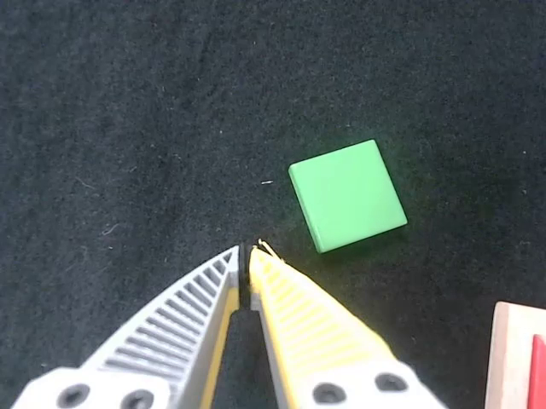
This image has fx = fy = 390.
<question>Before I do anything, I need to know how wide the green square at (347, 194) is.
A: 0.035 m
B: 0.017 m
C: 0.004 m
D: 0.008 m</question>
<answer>A</answer>
